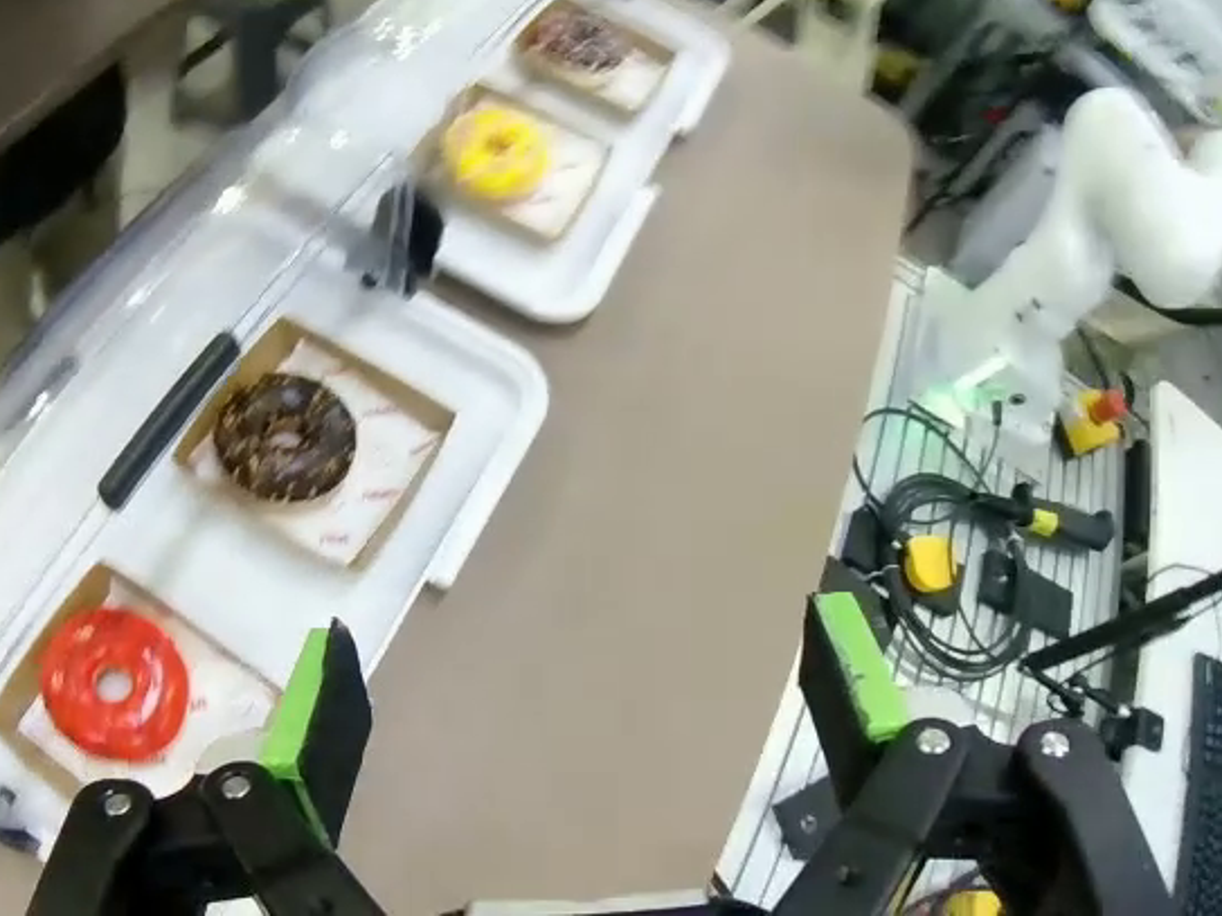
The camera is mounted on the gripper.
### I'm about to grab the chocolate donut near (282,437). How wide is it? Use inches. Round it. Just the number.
4

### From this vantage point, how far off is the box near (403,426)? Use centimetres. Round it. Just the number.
56

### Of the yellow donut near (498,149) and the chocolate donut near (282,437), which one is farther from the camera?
yellow donut

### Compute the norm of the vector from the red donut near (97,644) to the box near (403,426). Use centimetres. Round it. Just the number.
25

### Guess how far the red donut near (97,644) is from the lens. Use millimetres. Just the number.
417

